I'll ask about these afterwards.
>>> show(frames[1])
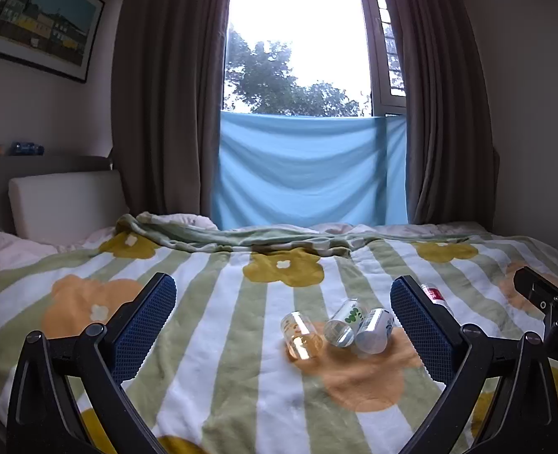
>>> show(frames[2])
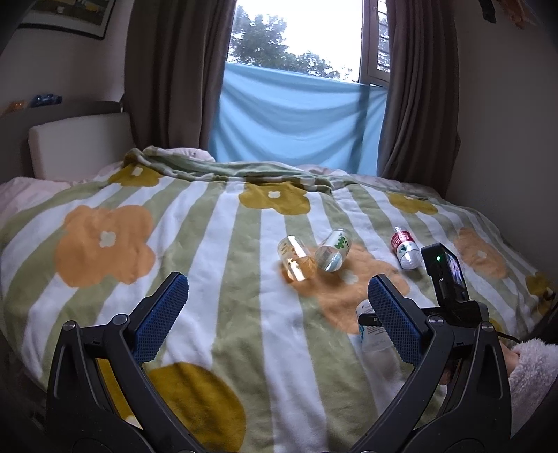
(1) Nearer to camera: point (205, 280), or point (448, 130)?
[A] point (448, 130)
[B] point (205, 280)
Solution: [B]
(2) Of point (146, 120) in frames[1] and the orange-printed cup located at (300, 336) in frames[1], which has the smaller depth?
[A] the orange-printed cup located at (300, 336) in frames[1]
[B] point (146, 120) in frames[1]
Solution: [A]
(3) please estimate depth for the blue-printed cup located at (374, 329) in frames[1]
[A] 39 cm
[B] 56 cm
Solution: [A]
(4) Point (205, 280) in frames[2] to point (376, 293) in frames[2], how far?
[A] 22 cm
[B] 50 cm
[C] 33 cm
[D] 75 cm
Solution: [C]
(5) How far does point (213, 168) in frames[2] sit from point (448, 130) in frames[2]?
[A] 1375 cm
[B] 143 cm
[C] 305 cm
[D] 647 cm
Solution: [B]
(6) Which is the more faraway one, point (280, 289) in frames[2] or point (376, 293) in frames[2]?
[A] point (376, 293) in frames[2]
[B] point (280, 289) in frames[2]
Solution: [B]
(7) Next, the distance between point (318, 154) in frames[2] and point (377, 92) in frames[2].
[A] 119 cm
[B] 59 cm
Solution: [B]
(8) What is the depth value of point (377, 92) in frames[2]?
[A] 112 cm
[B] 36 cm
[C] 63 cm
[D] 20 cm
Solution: [A]
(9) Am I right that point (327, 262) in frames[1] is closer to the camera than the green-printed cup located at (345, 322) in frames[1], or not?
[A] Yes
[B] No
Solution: [B]
